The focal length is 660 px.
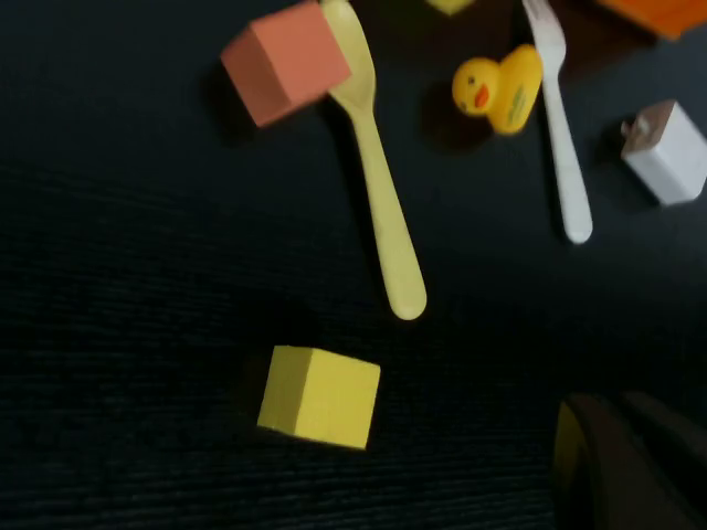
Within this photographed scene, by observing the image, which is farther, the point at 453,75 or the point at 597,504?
the point at 453,75

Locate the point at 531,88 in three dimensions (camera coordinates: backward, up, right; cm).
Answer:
(-37.4, 10.4, 10.2)

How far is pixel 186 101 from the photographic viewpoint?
0.304 m

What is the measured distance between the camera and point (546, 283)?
413 mm

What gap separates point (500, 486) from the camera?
0.372 metres

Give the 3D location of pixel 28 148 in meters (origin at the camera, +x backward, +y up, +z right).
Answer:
(-0.267, 0.050, -0.127)

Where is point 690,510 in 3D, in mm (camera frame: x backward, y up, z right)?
(-77, -27, 39)

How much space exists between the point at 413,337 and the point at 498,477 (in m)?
0.095

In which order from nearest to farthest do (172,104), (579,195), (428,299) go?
1. (172,104)
2. (428,299)
3. (579,195)

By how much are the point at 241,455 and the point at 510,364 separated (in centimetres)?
17.1

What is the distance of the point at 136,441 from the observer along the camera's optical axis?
274 mm

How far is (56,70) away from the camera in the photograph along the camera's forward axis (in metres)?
0.277

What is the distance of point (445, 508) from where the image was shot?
350 millimetres

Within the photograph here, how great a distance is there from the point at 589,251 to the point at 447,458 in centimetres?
17.5

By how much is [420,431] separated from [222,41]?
0.217 m

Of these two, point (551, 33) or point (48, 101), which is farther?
point (551, 33)

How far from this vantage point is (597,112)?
46.3 centimetres

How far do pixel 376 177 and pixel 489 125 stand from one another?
0.103 m

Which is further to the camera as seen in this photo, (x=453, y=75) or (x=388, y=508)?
(x=453, y=75)

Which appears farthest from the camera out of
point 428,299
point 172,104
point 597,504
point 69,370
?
point 428,299

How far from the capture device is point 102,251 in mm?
276

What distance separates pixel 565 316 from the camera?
417 millimetres

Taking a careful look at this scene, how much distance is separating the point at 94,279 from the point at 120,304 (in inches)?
0.56
